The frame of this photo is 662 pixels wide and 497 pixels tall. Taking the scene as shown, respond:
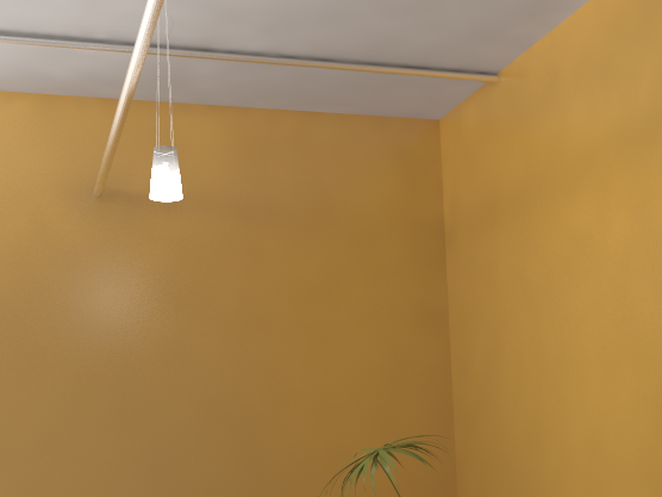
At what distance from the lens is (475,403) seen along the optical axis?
7794 mm

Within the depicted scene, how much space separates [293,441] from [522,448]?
1751 millimetres

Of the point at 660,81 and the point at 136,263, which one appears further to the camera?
the point at 136,263

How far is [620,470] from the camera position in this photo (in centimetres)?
585

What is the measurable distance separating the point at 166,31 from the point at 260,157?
164cm

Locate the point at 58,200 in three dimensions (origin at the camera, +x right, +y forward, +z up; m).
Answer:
(-1.93, 7.66, 0.33)

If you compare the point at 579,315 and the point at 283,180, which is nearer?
the point at 579,315

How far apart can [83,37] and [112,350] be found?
218 cm

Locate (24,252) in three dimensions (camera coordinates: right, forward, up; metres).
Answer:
(-2.14, 7.52, -0.03)

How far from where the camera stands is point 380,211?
27.3 ft

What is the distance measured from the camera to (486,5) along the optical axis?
642 cm

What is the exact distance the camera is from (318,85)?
7.74m

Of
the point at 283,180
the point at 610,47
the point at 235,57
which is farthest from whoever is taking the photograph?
the point at 283,180

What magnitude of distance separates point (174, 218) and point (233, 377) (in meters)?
1.24

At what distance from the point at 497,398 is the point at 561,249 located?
1.37 metres

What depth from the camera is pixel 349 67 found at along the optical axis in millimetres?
7256

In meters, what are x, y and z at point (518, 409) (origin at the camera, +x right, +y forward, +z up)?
(1.28, 7.11, -1.10)

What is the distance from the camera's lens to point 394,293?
325 inches

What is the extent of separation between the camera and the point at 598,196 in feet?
20.3

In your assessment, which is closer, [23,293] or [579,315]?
[579,315]

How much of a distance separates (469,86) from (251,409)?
113 inches

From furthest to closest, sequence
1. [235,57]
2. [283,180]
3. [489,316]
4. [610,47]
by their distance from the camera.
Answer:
[283,180]
[489,316]
[235,57]
[610,47]

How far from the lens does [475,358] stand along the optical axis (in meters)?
7.82
